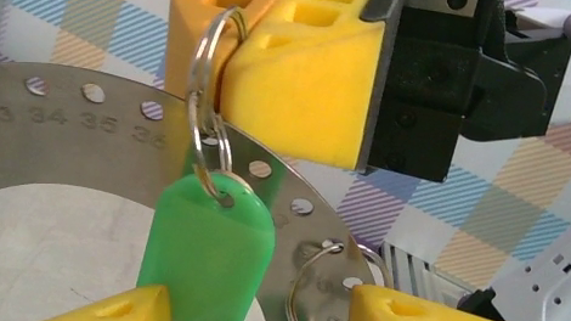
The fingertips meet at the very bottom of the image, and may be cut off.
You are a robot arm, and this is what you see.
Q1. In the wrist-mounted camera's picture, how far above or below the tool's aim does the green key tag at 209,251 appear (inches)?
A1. 0.5 inches up

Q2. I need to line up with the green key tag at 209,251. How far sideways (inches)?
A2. 0.4 inches left

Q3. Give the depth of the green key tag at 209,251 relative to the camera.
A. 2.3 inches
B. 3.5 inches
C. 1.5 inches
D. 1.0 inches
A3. B

